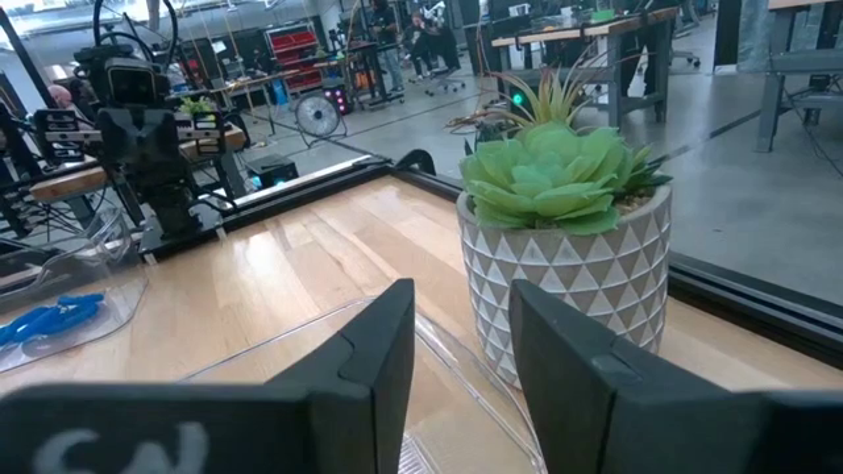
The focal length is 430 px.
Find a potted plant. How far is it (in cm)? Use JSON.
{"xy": [563, 203], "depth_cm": 21.1}
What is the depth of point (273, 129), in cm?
389.0
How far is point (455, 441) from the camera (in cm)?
26.5
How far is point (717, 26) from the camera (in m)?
3.696
